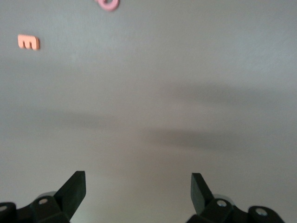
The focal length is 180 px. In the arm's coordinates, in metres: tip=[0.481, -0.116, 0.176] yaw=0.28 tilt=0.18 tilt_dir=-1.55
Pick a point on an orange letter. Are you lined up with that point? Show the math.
Orange letter: at (28, 42)
Going straight down, the gripper lands at: (149, 121)
Gap right in the image ≈ -0.204 m
Gap up in the image ≈ 0.146 m
Image right, in the arm's axes = (cos(yaw), sin(yaw)) = (cos(0.28), sin(0.28)) = (0.961, 0.276)
Image up, in the arm's axes = (-sin(yaw), cos(yaw)) = (-0.276, 0.961)
Move = gap right × image right + gap up × image up = -0.204 × (0.961, 0.276) + 0.146 × (-0.276, 0.961) = (-0.236, 0.084) m
New position = tip + move = (0.481, -0.116) + (-0.236, 0.084) = (0.245, -0.032) m
Length of the move = √((-0.236)² + 0.084²) = 0.251 m
Lined up (within 0.02 m)? 0.251 ≥ 0.02, so no
